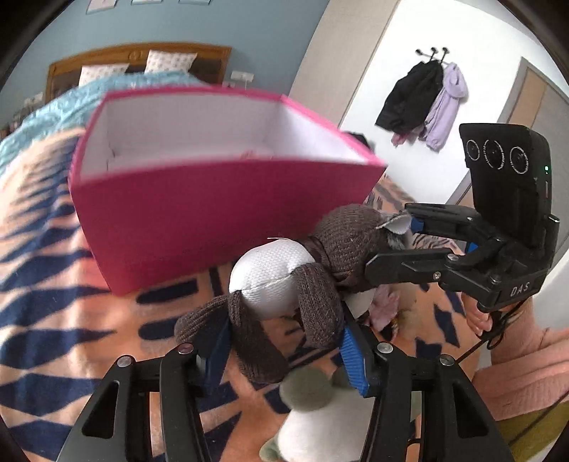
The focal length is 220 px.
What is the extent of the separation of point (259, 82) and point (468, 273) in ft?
8.129

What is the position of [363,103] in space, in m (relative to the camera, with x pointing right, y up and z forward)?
(0.658, 1.241, 1.462)

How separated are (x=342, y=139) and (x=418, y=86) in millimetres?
1398

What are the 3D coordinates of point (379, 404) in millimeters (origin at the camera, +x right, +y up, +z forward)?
(29, -48, 51)

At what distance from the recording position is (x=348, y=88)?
150.0cm

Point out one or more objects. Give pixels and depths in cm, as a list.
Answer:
- plush toy [320, 263]: 11.0 cm
- open pink box [221, 213]: 13.7 cm

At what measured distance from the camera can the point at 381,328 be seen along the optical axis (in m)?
0.187

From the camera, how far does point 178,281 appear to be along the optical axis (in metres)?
0.162

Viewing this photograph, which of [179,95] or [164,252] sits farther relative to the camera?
[179,95]

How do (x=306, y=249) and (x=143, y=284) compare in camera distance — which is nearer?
(x=306, y=249)

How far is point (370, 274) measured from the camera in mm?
110

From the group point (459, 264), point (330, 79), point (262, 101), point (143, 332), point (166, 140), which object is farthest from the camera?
point (330, 79)

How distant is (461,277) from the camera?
3.24 inches

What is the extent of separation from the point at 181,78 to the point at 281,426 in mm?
1820

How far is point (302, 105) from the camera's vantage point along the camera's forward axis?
1949 mm

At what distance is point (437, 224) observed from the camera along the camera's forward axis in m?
0.145

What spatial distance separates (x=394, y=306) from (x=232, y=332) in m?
0.156

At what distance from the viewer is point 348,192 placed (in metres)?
0.221
